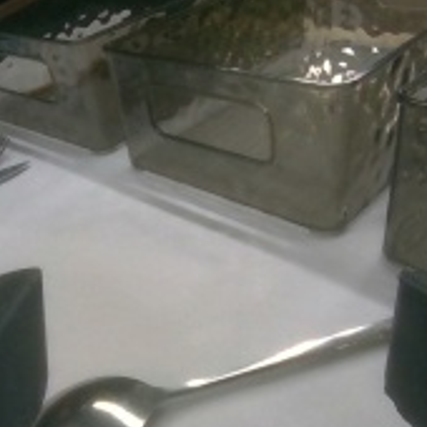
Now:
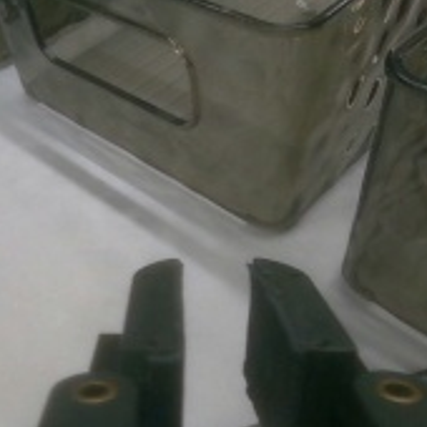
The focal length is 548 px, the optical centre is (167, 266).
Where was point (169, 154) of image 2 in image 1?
[250, 189]
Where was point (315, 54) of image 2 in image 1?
[352, 103]
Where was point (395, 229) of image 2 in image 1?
[416, 205]
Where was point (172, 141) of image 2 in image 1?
[253, 179]
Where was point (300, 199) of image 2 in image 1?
[347, 210]
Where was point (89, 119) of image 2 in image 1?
[186, 175]
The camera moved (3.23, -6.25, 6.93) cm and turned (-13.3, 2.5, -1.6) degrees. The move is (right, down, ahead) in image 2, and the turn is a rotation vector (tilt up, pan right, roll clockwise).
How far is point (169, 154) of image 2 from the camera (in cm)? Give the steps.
Match in image 1: (250, 189)
Lens distortion: small
With the camera's turn undone = (250, 189) rotated by (13.3, -2.5, 1.6) degrees = (234, 55)
Shift in y = 55 - 154 = -99 px
Pixels from centre = 55 - 266 = -211 px
Depth = (focal length * move down - pixels from centre * move ahead) / shift = (548 * (-6.25) - (-211) * 6.93) / (-99) = (-3425 - (-1462.23)) / (-99) = -1962.77 / (-99) = 19.8 cm
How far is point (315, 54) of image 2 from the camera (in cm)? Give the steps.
Match in image 1: (352, 103)
Lens distortion: small
With the camera's turn undone = (352, 103) rotated by (13.3, -2.5, 1.6) degrees = (350, -39)
Shift in y = -39 - 54 = -93 px
Pixels from centre = -39 - 266 = -305 px
Depth = (focal length * move down - pixels from centre * move ahead) / shift = (548 * (-6.25) - (-305) * 6.93) / (-93) = (-3425 - (-2113.65)) / (-93) = -1311.35 / (-93) = 14.1 cm
